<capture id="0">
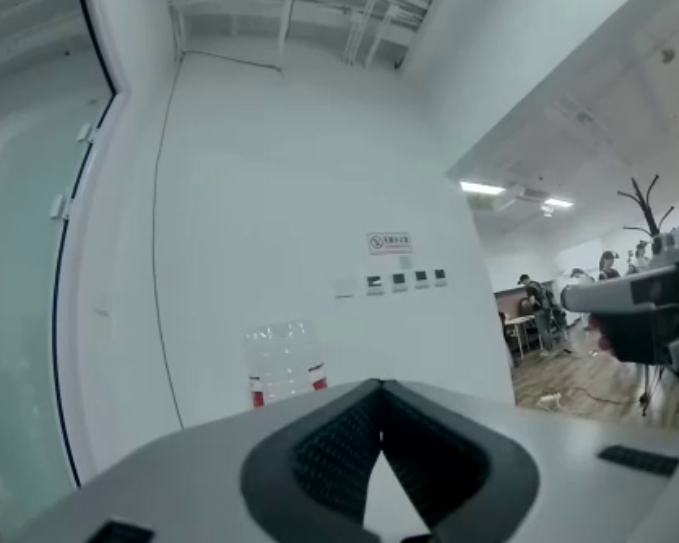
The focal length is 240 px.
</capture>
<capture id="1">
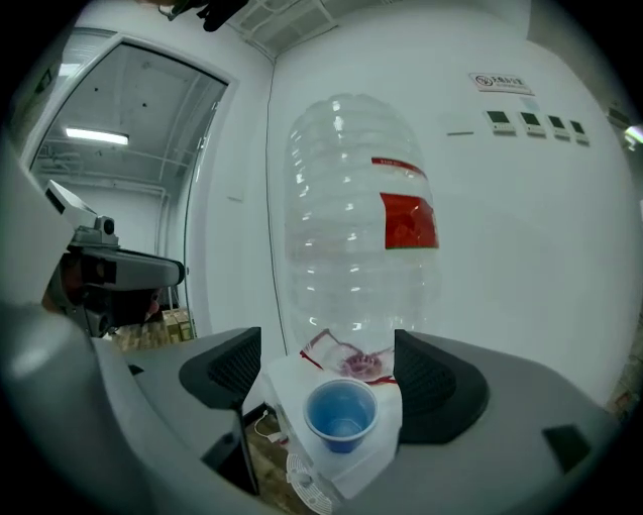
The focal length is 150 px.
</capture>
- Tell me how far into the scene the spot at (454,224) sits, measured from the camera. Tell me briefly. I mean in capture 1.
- About 1.0 feet.
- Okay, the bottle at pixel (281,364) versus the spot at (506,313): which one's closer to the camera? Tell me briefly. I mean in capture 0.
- The bottle at pixel (281,364), by the look of it.
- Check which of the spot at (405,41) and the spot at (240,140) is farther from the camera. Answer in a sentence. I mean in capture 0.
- The spot at (405,41) is more distant.
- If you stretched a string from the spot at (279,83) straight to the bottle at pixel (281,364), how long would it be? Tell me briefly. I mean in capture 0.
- Approximately 5.4 feet.
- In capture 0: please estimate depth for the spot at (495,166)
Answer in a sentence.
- It's 10.9 feet away.
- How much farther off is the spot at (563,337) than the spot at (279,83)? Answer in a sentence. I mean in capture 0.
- My estimate is 7.2 feet.
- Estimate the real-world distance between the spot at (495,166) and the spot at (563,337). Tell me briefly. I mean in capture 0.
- Approximately 11.5 feet.
